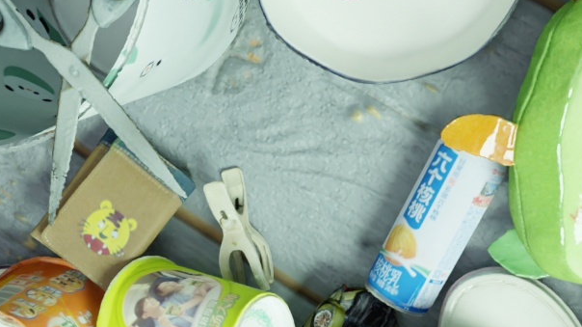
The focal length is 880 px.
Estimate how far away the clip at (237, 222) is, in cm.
70.9
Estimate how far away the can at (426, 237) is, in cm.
64.9
